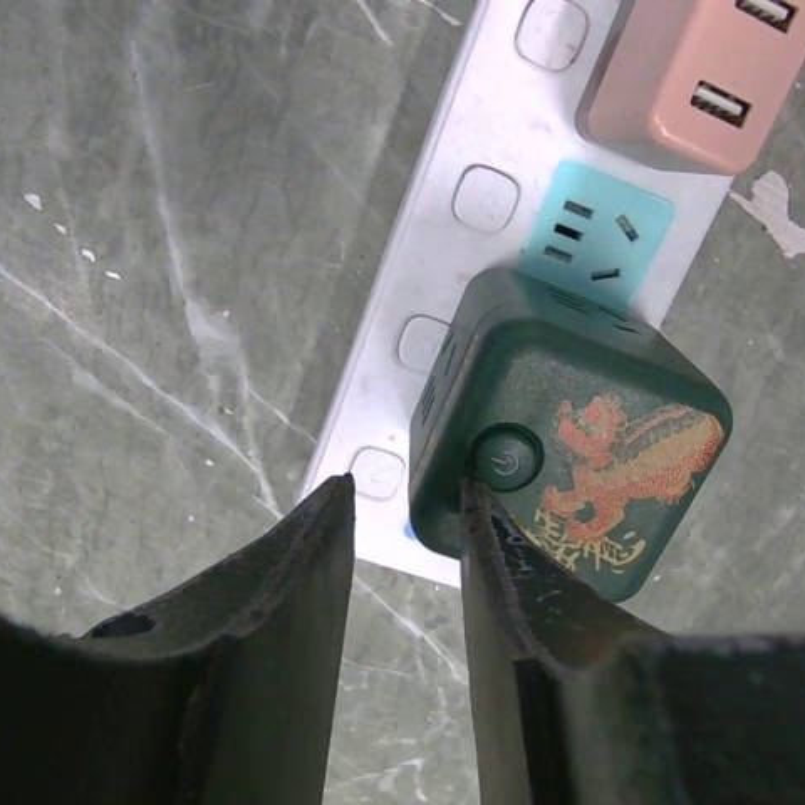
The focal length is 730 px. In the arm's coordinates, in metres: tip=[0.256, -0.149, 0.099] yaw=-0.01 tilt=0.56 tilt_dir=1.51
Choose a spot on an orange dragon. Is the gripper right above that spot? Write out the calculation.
Orange dragon: at (638, 460)
Spot straight below the gripper: (407, 468)
Gap right in the picture ≈ 0.048 m
Gap up in the picture ≈ 0.005 m
Picture right, in the arm's axes = (cos(yaw), sin(yaw)) = (cos(-0.01), sin(-0.01)) = (1.000, -0.010)
Picture up, in the arm's axes = (-sin(yaw), cos(yaw)) = (0.010, 1.000)
Move = gap right × picture right + gap up × picture up = 0.048 × (1.000, -0.010) + 0.005 × (0.010, 1.000) = (0.048, 0.005) m
New position = tip + move = (0.256, -0.149) + (0.048, 0.005) = (0.304, -0.144) m
Length of the move = √(0.048² + 0.005²) = 0.048 m
Lined up (within 0.02 m)? 0.048 ≥ 0.02, so no
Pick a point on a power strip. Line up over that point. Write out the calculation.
Power strip: at (475, 213)
Spot straight below the gripper: (407, 468)
Gap right in the picture ≈ 0.017 m
Gap up in the picture ≈ 0.051 m
Picture right, in the arm's axes = (cos(yaw), sin(yaw)) = (cos(-0.01), sin(-0.01)) = (1.000, -0.010)
Picture up, in the arm's axes = (-sin(yaw), cos(yaw)) = (0.010, 1.000)
Move = gap right × picture right + gap up × picture up = 0.017 × (1.000, -0.010) + 0.051 × (0.010, 1.000) = (0.018, 0.051) m
New position = tip + move = (0.256, -0.149) + (0.018, 0.051) = (0.274, -0.098) m
Length of the move = √(0.018² + 0.051²) = 0.054 m
Lined up already (within 0.02 m)? 0.054 ≥ 0.02, so no
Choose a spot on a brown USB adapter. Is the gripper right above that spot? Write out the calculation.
Brown USB adapter: at (701, 59)
Spot straight below the gripper: (407, 468)
Gap right in the picture ≈ 0.055 m
Gap up in the picture ≈ 0.084 m
Picture right, in the arm's axes = (cos(yaw), sin(yaw)) = (cos(-0.01), sin(-0.01)) = (1.000, -0.010)
Picture up, in the arm's axes = (-sin(yaw), cos(yaw)) = (0.010, 1.000)
Move = gap right × picture right + gap up × picture up = 0.055 × (1.000, -0.010) + 0.084 × (0.010, 1.000) = (0.056, 0.083) m
New position = tip + move = (0.256, -0.149) + (0.056, 0.083) = (0.312, -0.066) m
Length of the move = √(0.056² + 0.083²) = 0.100 m
Lined up (within 0.02 m)? 0.100 ≥ 0.02, so no
